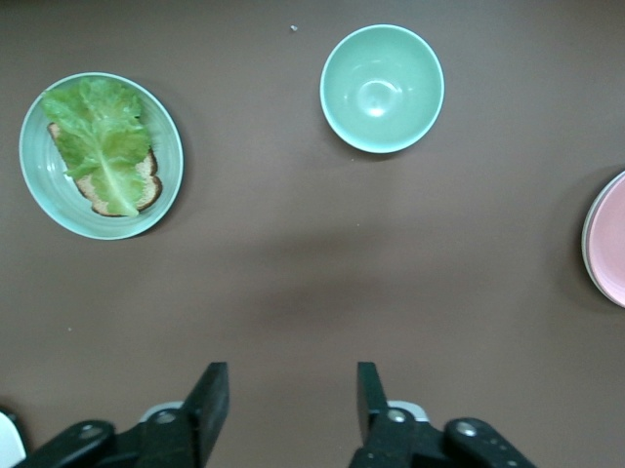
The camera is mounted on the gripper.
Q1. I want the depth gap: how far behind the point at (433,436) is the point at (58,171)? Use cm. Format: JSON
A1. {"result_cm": 35.7}

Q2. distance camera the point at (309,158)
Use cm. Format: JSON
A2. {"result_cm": 47.5}

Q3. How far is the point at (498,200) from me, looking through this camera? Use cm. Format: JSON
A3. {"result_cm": 47.9}

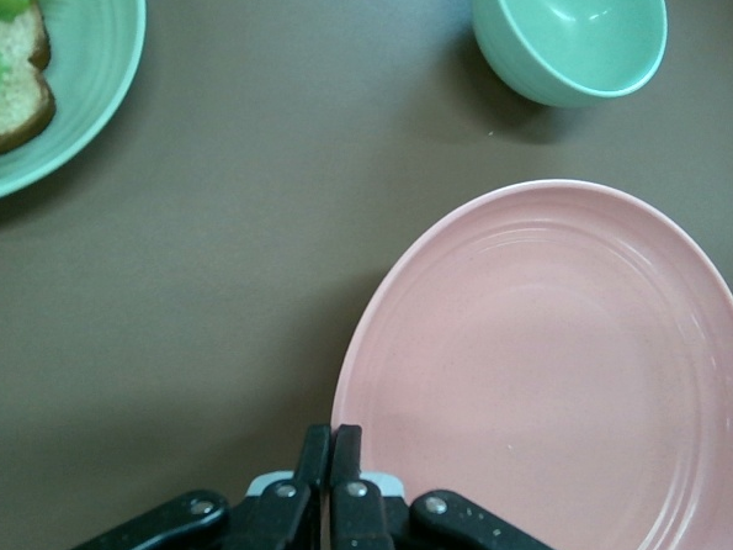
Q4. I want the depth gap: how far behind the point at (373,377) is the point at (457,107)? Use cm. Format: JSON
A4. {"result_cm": 12.9}

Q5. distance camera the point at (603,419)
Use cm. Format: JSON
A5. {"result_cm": 21.5}

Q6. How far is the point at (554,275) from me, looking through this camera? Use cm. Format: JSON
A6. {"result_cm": 19.8}

